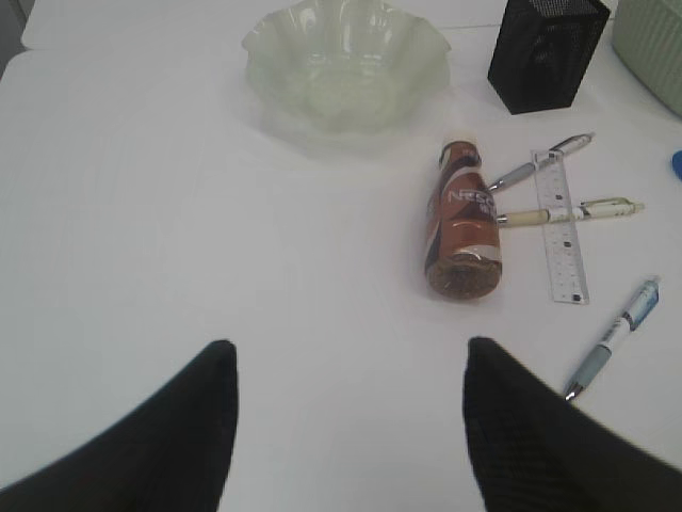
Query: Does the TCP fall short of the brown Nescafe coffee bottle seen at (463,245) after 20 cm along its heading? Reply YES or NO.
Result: YES
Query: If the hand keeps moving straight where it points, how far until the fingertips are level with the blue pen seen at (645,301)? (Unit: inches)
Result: 10.5 in
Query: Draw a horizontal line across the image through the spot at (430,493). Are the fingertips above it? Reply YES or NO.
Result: YES
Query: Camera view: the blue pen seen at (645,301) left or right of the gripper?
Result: right
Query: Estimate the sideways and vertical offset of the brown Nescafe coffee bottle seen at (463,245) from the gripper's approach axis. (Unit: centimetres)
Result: 8.3 cm to the right, then 6.8 cm down
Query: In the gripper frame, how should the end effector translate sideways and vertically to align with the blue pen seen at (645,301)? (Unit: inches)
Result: 9.1 in to the right, then 4.7 in down
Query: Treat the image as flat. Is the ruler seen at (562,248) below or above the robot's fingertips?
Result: above
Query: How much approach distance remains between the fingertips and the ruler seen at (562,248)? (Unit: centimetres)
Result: 31.5 cm
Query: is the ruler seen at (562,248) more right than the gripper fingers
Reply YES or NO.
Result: YES
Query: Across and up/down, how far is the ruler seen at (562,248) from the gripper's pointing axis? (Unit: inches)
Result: 7.2 in to the right, then 3.7 in down
